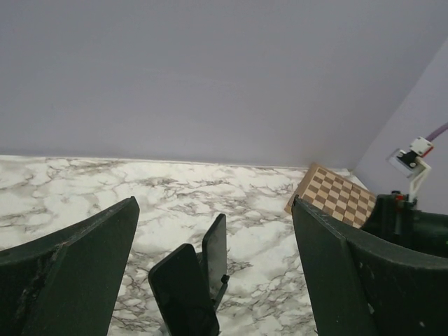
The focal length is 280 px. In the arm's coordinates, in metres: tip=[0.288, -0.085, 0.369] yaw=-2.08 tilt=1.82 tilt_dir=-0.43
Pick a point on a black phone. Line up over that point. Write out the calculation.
Black phone: pixel (178, 283)
Spot straight below the gripper: below the picture
Error right in the picture ≈ 0.007 m
Error up in the picture ≈ 0.080 m
Picture right, in the arm's axes = (cos(yaw), sin(yaw)) = (cos(-2.08), sin(-2.08)) = (-0.487, -0.873)
Picture up, in the arm's axes = (-sin(yaw), cos(yaw)) = (0.873, -0.487)
Move = error right · picture right + error up · picture up = 0.007 · (-0.487, -0.873) + 0.080 · (0.873, -0.487) = (0.066, -0.045) m
Target = tip + move = (0.288, -0.085) + (0.066, -0.045) = (0.354, -0.130) m
Distance to move = √(0.066² + (-0.045)²) = 0.080 m
Lined up to begin with (within 0.02 m)? 0.080 ≥ 0.02, so no
